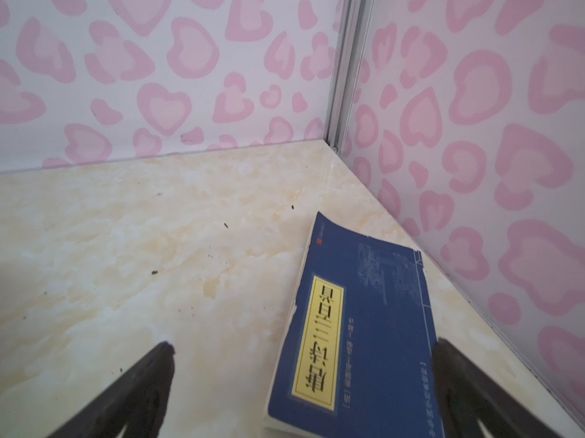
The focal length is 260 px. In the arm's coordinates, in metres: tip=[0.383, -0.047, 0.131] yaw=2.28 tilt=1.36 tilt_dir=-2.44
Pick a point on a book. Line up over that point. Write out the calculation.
Book: at (353, 381)
Spot straight below the gripper: (287, 430)
Error right in the picture ≈ 0.046 m
Error up in the picture ≈ 0.029 m
Picture right, in the arm's axes = (cos(yaw), sin(yaw)) = (cos(2.28), sin(2.28)) = (-0.651, 0.759)
Picture up, in the arm's axes = (-sin(yaw), cos(yaw)) = (-0.759, -0.651)
Move = error right × picture right + error up × picture up = 0.046 × (-0.651, 0.759) + 0.029 × (-0.759, -0.651) = (-0.052, 0.016) m
Target = tip + move = (0.383, -0.047) + (-0.052, 0.016) = (0.331, -0.031) m
Length of the move = √((-0.052)² + 0.016²) = 0.054 m
Lined up before moving (within 0.02 m)? 0.054 ≥ 0.02, so no
